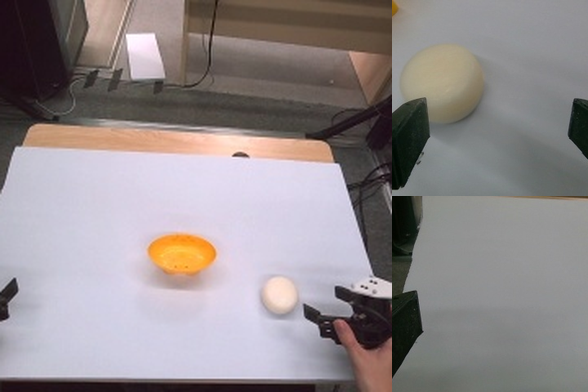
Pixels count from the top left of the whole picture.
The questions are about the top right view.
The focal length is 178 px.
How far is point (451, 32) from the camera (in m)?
0.205
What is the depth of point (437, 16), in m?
0.224
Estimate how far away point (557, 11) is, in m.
0.194
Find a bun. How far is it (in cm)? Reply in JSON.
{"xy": [442, 82], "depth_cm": 13.2}
